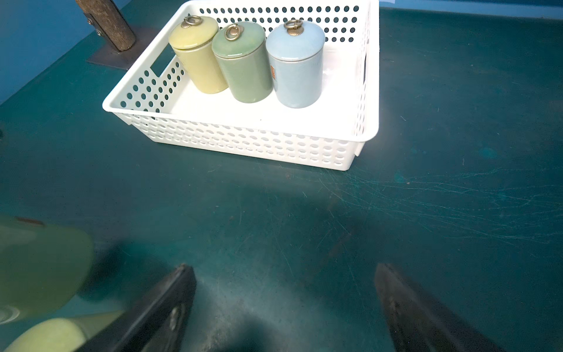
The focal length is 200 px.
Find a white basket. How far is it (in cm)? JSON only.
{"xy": [317, 135], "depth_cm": 21.0}
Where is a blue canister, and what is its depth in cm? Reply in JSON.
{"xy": [296, 40], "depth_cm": 26.0}
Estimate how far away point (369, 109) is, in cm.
21.6
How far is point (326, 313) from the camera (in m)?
0.20
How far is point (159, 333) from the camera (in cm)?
7.6
